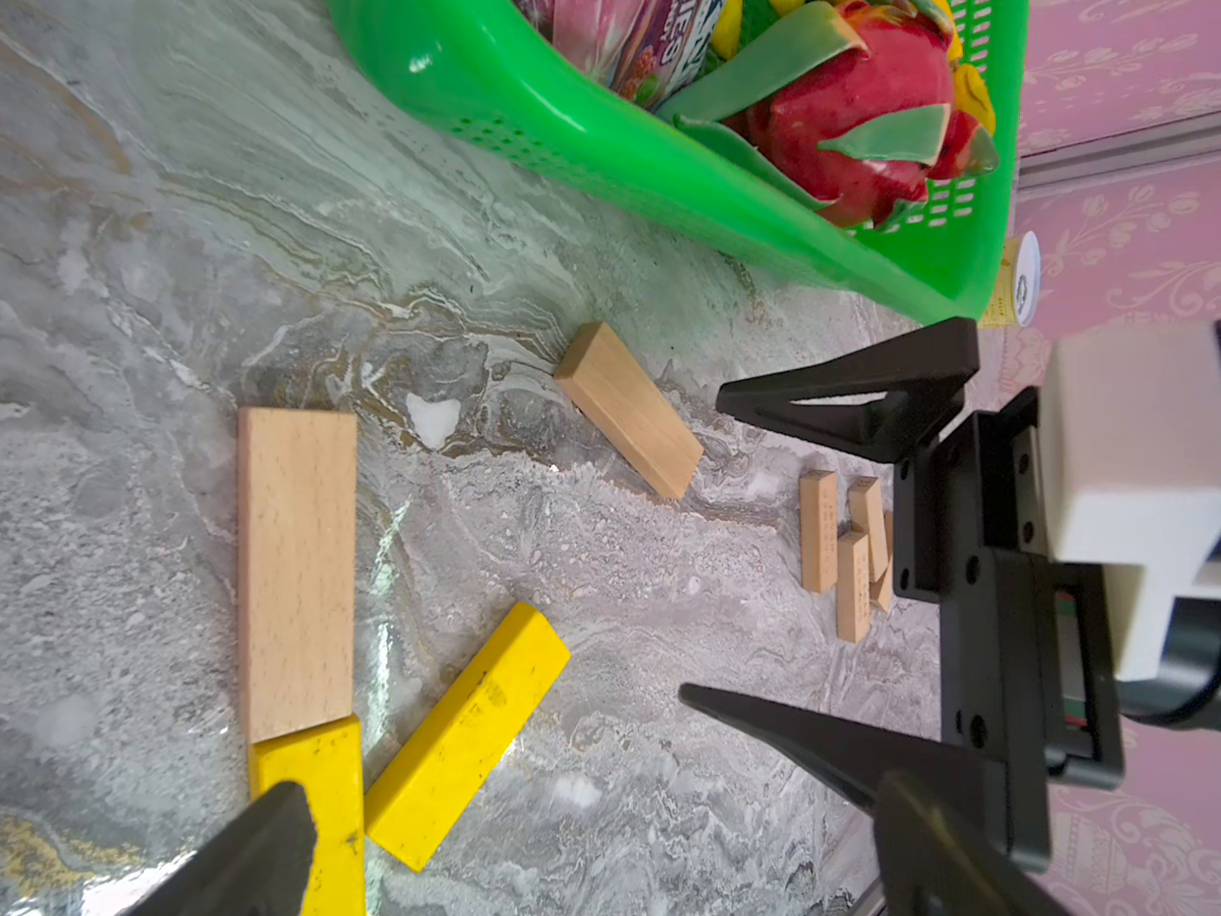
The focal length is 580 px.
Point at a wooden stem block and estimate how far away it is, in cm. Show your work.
Position in the image: (817, 488)
Endpoints: (818, 472), (820, 592)
Size in pixels = √((820 − 818)² + (592 − 472)²) = 120 px
Real size ≈ 7.8 cm
Depth = focal length × real size / size in pixels = 580 × 7.8 / 120 = 37.7 cm
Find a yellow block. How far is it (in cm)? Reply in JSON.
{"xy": [419, 798], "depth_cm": 20.3}
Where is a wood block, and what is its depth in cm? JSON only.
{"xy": [604, 380], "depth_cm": 24.5}
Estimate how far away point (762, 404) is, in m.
0.20
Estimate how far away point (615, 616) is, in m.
0.28
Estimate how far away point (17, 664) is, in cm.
14.2
